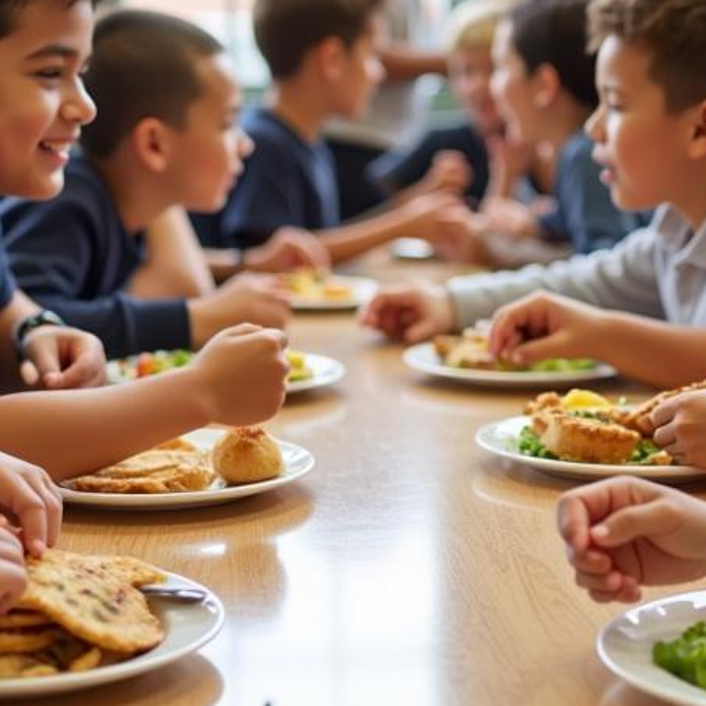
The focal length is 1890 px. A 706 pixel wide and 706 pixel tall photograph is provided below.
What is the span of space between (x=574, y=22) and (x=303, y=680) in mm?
2672

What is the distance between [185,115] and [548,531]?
5.29 ft

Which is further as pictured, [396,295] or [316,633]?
[396,295]

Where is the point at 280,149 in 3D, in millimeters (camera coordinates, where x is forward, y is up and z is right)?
(4228, 457, -164)

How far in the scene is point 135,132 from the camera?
9.97 feet

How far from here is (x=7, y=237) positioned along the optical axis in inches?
109

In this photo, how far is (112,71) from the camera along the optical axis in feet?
10.1

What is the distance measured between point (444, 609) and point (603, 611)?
0.12 m

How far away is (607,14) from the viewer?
2.70 m

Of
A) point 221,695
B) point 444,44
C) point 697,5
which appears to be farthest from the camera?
point 444,44

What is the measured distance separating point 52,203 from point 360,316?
1.64 ft

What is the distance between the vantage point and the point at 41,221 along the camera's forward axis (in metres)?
2.81

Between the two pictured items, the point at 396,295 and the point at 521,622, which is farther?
the point at 396,295

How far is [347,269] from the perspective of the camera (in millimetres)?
3910

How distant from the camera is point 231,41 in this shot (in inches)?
242

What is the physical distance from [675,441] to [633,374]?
61 cm

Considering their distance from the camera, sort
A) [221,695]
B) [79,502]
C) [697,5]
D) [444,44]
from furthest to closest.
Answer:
[444,44]
[697,5]
[79,502]
[221,695]

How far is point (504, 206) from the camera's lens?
12.9ft

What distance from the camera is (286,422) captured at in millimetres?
2196

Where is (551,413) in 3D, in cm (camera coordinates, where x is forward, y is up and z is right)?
(189, -6, 20)

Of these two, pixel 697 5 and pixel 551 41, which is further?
pixel 551 41

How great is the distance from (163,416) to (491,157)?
10.4 ft

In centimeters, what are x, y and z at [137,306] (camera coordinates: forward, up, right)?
(264, 6, -30)
